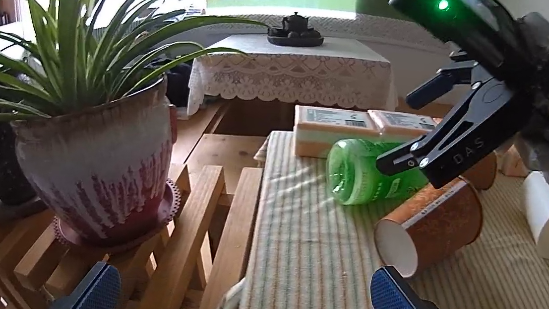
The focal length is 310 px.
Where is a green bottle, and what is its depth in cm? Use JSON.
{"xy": [356, 180], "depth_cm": 27.1}
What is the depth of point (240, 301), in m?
0.21
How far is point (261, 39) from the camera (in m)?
1.31
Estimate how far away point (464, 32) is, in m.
0.12
